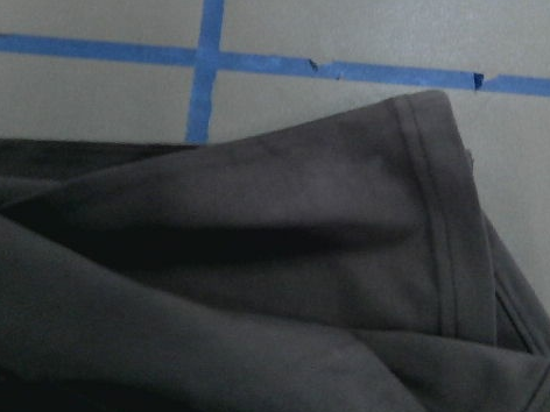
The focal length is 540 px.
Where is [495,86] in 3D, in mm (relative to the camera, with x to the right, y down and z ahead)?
(105, -57, 247)

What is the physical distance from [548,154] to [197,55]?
0.547 ft

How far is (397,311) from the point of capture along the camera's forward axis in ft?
0.689

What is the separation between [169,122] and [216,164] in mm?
35

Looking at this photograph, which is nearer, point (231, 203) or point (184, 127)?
point (231, 203)

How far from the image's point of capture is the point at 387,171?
22.2cm

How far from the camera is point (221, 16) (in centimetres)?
25.6

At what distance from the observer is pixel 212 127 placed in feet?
0.777

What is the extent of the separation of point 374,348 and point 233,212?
0.246ft

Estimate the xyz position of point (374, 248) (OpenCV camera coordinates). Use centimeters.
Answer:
(4.0, 1.7, 21.6)

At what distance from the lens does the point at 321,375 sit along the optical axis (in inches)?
6.81

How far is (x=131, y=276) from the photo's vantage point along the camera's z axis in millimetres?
215

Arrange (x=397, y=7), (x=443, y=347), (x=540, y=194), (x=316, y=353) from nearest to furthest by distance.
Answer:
(x=316, y=353)
(x=443, y=347)
(x=540, y=194)
(x=397, y=7)

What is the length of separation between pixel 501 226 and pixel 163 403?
0.495 feet

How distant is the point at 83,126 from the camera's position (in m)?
0.235

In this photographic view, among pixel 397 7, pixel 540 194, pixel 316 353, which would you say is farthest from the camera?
pixel 397 7

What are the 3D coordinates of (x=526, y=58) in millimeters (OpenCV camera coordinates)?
(123, -72, 253)

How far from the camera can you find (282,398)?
6.57 inches

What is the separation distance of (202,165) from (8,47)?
0.358ft

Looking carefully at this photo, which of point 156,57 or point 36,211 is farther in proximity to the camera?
point 156,57

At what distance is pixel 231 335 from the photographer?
0.579ft

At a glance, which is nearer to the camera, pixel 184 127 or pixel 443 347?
pixel 443 347

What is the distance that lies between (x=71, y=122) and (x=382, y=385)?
165 millimetres
